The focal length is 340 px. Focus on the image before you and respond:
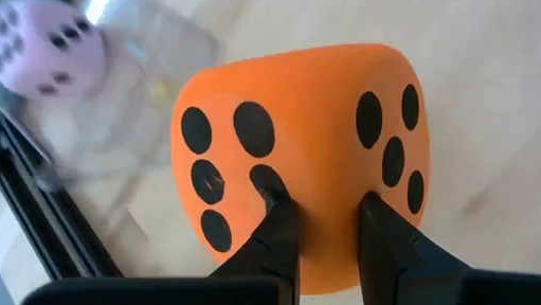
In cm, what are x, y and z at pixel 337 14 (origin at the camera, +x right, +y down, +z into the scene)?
(5.4, -11.1, 27.3)

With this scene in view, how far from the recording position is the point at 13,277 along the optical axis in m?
0.464

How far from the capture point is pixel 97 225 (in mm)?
400

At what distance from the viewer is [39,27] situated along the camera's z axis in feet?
1.097

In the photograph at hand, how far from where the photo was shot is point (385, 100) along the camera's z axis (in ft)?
0.360

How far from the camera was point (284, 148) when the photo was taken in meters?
0.097

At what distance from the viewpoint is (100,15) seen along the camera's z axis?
1.282ft

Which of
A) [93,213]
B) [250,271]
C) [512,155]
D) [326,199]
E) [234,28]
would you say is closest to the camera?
[250,271]

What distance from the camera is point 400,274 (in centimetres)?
6.0

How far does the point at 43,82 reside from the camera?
0.358 m

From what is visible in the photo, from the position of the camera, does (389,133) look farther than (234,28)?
No

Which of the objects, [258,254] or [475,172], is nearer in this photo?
[258,254]

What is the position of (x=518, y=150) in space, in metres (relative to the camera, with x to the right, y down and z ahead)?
(0.165, -0.001, 0.220)

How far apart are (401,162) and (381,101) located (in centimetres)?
2.7

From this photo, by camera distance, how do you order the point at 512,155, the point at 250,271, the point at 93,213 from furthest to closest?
1. the point at 93,213
2. the point at 512,155
3. the point at 250,271

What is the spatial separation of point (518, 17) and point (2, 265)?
63.4 cm

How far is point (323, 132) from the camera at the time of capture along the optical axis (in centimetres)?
9.3

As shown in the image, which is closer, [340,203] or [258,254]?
[258,254]

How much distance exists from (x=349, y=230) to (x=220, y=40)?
27.8 centimetres

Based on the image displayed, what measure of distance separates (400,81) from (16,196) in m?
0.498

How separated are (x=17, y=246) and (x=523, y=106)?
1.880 ft

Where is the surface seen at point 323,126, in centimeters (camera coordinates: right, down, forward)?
(1.4, -0.7, 9.3)

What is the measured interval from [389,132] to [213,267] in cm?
26.6
